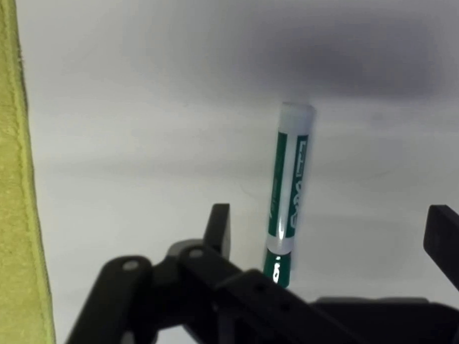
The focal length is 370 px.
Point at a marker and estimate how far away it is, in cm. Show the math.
Position in the image: (286, 194)
Edge pixels: (271, 192), (301, 196)
Size in pixels = sqrt((301 - 271)**2 + (196 - 192)**2) = 30 px
True size ~ 2.0 cm
Distance = focal length * true size / size in pixels = 370 * 2.0 / 30 = 24.7 cm
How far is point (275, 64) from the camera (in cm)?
21.6
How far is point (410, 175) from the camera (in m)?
0.240
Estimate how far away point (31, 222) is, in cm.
23.6
